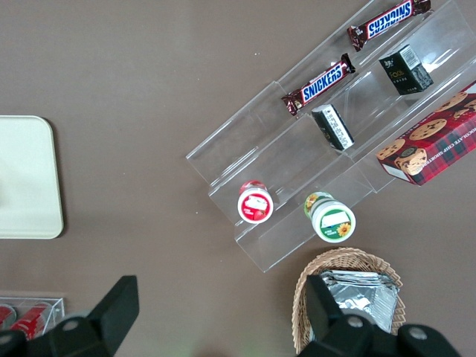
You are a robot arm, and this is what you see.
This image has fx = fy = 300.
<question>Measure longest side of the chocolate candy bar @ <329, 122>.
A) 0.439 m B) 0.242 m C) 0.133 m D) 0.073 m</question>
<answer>D</answer>
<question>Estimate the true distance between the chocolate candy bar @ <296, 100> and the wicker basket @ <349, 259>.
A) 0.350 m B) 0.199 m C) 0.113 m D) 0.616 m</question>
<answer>A</answer>
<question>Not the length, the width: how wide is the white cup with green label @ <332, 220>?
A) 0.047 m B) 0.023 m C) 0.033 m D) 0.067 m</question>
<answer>A</answer>
